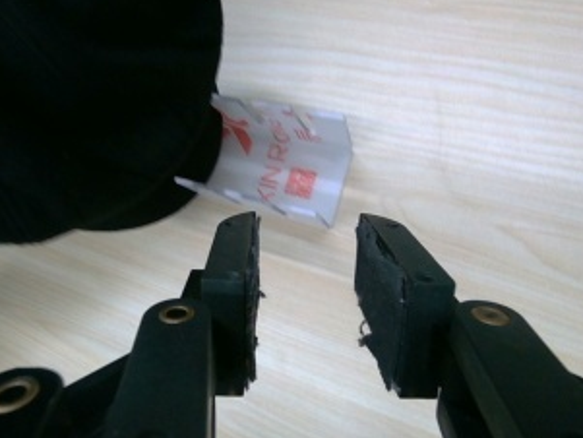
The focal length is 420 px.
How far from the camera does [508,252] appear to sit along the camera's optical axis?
297 millimetres

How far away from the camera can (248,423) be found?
12.58 inches

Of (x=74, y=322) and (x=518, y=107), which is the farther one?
(x=74, y=322)

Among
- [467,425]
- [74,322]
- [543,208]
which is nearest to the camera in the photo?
[467,425]

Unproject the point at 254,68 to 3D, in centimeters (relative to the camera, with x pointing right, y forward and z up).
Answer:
(-3.2, 35.7, 12.8)

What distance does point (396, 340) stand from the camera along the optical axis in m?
0.078

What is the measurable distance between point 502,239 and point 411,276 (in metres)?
0.256

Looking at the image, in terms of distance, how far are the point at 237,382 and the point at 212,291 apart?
0.019 metres

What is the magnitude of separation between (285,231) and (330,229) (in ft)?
0.115

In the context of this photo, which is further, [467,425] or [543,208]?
[543,208]

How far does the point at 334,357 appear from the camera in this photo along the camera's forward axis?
12.31 inches

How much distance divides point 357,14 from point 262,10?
0.082 metres

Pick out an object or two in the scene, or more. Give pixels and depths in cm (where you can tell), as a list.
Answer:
- cap [24,105]
- stand [287,157]: 34.0 cm

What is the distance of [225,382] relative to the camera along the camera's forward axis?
0.079 meters

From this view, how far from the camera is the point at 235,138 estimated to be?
1.153ft

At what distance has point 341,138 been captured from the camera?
1.021 ft

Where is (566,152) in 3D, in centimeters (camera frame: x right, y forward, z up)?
(18.9, 29.8, 4.6)

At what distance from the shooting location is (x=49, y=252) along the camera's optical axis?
0.378m
